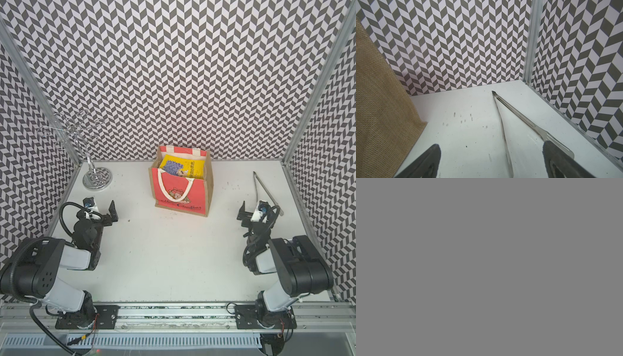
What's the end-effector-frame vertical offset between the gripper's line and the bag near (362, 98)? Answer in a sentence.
Viewed through the wrist-mounted camera, the bag near (362, 98) is displaced vertically from the gripper's boresight by 0.2 centimetres up.
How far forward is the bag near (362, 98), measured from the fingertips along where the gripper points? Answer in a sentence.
Measured along the approach axis, the fingertips are short of the bag near (362, 98) by 7.9 centimetres.
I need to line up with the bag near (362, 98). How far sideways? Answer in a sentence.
Centering the tool tip on the bag near (362, 98) calls for a sideways translation of 19.7 centimetres to the left.
